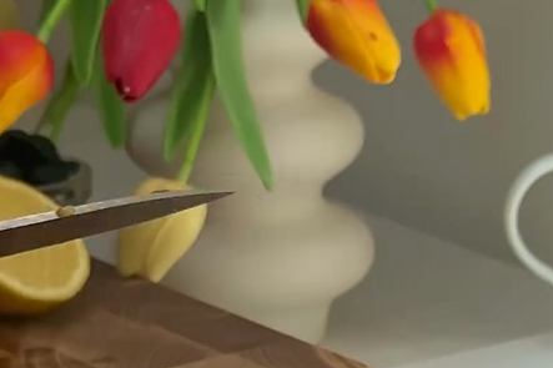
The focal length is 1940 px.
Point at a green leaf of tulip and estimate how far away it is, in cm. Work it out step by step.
Position in the image: (189, 84)
Edges: (171, 160), (204, 14)
Size in pixels = sqrt((204 - 171)^2 + (160 - 14)^2) = 150 px
Actual size ≈ 6.7 cm
Distance = focal length * actual size / size in pixels = 1940 * 6.7 / 150 = 86.7 cm
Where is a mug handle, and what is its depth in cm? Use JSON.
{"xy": [516, 231], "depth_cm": 91.4}
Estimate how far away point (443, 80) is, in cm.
84.0
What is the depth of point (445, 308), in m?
0.980
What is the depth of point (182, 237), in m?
0.869
